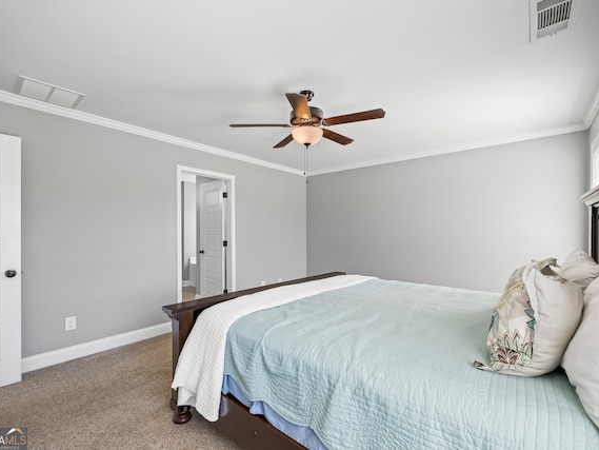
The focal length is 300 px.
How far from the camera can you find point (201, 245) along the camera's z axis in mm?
5234

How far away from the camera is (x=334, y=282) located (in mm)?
2890

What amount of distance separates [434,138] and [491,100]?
1.06 m

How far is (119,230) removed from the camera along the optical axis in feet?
10.9

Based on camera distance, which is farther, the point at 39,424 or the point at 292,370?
the point at 39,424

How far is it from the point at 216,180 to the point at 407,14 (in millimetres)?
3797

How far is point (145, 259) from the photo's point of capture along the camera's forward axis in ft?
11.6

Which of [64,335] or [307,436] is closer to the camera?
[307,436]

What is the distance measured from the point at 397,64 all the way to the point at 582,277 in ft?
5.62

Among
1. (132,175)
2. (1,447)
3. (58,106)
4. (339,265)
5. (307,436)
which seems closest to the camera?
(307,436)

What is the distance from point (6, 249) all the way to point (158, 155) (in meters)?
1.74

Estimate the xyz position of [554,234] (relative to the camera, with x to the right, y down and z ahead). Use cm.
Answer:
(296, 11, 356)

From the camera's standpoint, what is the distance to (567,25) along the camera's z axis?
5.82ft

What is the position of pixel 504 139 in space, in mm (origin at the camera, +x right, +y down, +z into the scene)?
(2550, -1060, 3801)

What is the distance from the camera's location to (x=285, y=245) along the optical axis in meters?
5.47

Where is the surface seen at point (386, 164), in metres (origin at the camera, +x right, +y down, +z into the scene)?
(1.39, -0.95, 4.84)

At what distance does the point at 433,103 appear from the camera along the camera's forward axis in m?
2.85

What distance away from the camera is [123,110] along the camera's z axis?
2943mm

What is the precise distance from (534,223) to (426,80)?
247cm

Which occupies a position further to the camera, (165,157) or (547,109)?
(165,157)

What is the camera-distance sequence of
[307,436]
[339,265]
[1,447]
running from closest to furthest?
[307,436] → [1,447] → [339,265]

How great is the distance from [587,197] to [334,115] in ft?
6.94

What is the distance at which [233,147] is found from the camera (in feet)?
13.8
